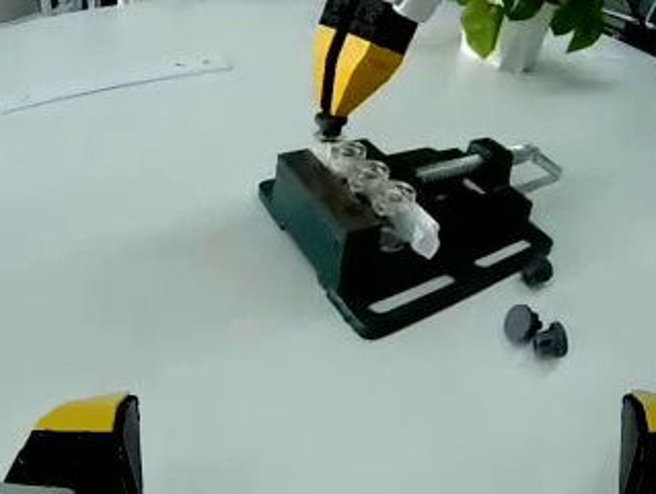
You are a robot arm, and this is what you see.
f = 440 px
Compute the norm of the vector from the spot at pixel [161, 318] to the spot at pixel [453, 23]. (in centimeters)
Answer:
97.8cm.
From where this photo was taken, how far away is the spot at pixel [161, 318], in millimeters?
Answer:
200mm.
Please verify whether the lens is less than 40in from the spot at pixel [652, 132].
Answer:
Yes.
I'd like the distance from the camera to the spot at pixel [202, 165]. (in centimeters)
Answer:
31.0cm.
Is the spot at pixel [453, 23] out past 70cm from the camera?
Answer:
Yes.
